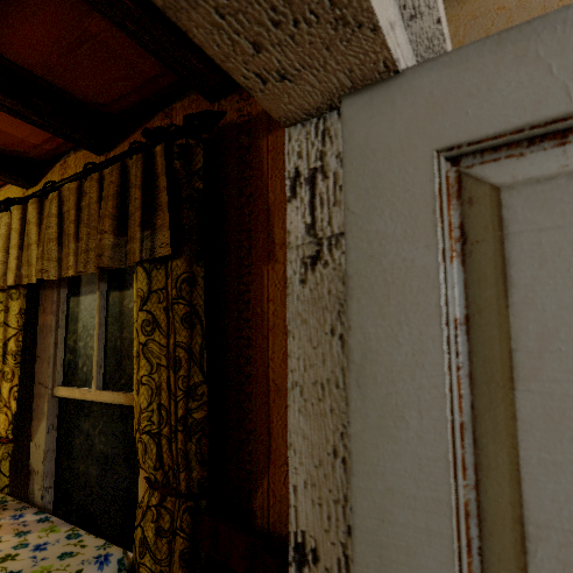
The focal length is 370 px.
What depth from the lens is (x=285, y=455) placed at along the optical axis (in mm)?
1301

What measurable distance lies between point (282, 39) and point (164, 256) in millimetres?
1160

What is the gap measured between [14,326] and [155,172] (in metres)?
1.41

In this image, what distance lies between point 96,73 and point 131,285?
99cm

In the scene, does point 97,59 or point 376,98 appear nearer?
point 376,98

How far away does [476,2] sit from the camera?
120cm

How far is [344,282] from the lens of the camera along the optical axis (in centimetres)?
63

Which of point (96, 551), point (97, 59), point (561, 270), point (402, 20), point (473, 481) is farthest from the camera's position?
point (97, 59)

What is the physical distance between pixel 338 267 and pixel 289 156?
245mm

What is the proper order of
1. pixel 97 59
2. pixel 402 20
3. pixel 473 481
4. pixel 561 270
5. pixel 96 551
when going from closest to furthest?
pixel 561 270 < pixel 473 481 < pixel 402 20 < pixel 96 551 < pixel 97 59

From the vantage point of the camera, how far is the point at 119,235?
1647mm

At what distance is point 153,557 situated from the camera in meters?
1.34

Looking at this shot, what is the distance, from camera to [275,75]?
0.60m

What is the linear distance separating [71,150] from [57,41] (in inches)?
36.2

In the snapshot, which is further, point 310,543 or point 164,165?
point 164,165

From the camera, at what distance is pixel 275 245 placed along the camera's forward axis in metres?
1.45

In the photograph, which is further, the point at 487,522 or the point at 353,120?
the point at 353,120

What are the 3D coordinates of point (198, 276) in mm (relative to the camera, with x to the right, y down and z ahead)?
(-343, -35, 1435)

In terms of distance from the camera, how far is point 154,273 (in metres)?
1.54

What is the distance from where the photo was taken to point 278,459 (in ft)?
4.31

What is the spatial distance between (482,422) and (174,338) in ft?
3.81

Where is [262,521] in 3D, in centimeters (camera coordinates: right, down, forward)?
(-9, 86, 131)

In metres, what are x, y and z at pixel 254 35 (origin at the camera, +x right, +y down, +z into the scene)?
(-0.04, -0.34, 0.52)
